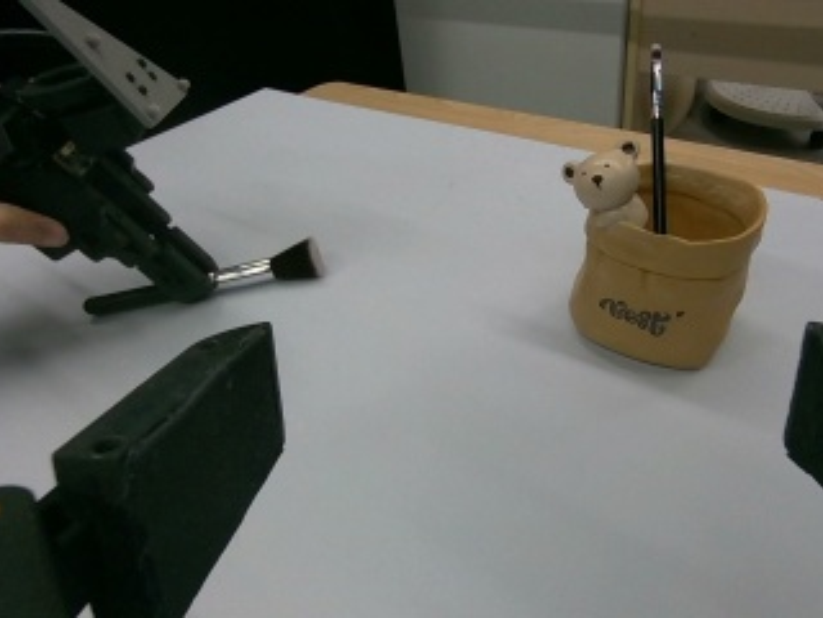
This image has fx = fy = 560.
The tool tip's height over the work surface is 5.1 inches.
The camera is 8.1 inches above the work surface.
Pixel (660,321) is 1.3 inches above the work surface.
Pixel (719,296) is 1.8 inches above the work surface.
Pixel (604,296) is 1.4 inches above the work surface.
